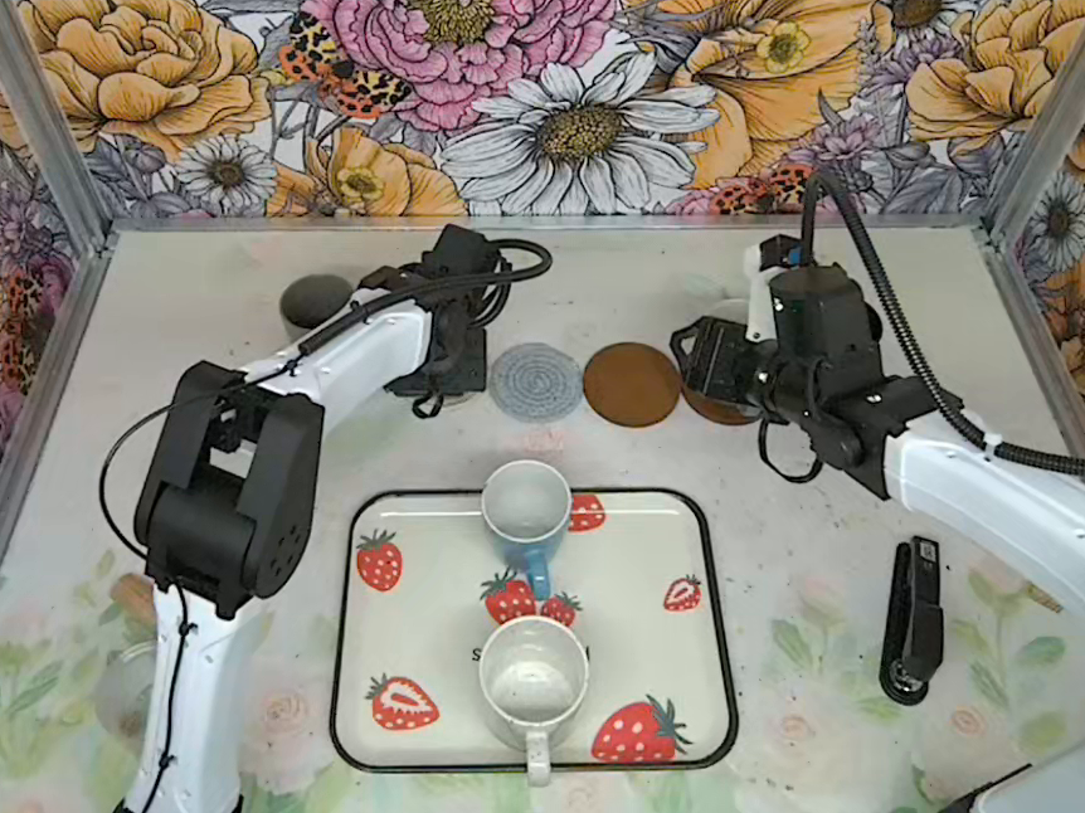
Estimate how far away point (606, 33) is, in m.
1.08
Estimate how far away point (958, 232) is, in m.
1.27
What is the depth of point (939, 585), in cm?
88.2
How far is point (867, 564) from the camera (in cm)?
94.6
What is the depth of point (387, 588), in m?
0.92
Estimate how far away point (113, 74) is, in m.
1.11
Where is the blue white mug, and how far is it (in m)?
(528, 502), 0.928 m
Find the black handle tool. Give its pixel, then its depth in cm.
(913, 646), 83.5 cm
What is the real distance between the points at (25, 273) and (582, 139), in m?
0.69
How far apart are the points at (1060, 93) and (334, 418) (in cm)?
95.6
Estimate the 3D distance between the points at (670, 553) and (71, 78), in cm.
86.1
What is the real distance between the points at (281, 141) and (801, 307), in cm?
73.9
